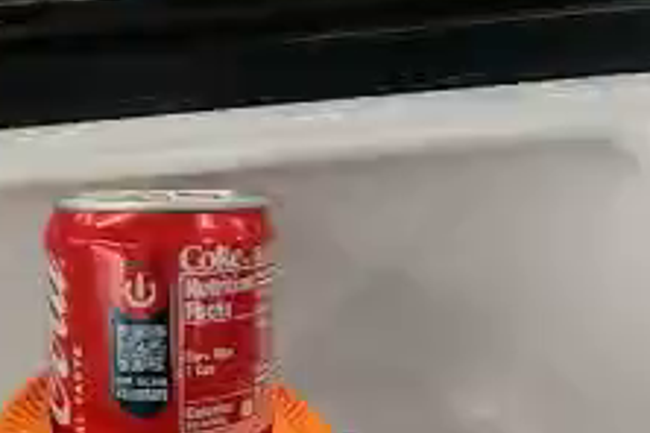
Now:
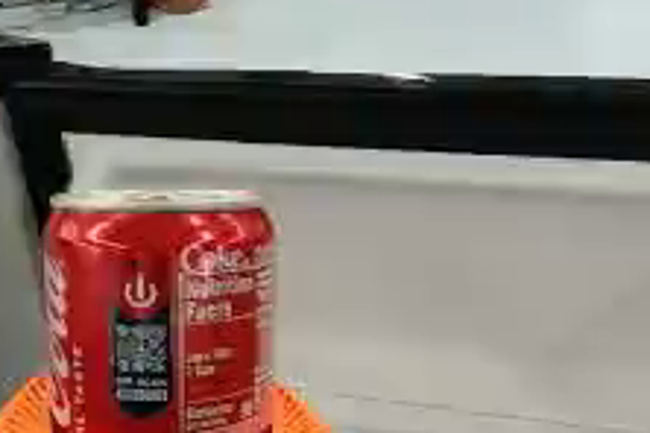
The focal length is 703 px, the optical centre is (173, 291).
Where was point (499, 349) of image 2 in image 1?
hidden
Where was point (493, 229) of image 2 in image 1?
hidden
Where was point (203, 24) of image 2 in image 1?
out of view
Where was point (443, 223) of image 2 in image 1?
hidden
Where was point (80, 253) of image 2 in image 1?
moved
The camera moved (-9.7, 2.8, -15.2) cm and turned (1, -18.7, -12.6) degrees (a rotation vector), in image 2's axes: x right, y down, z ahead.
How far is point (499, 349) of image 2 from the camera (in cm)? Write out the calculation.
Same point in image 1: hidden, so can't triangulate
Estimated depth ≈ 38.0 cm
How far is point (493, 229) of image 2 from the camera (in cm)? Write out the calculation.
Same point in image 1: hidden, so can't triangulate
Estimated depth ≈ 35.1 cm
